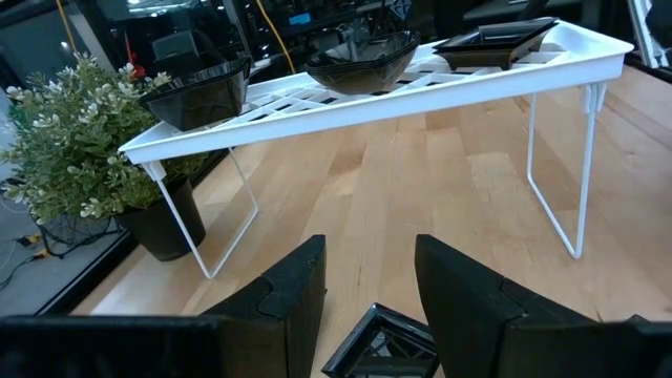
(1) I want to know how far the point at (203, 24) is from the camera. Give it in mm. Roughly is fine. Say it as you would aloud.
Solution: three thousand three hundred one millimetres
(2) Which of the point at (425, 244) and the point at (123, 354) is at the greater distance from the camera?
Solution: the point at (425, 244)
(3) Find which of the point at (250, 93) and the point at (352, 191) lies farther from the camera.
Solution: the point at (352, 191)
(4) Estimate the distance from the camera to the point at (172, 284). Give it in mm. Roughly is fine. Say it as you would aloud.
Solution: three hundred sixty millimetres
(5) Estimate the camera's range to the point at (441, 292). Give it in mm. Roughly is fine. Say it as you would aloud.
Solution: eighty-four millimetres
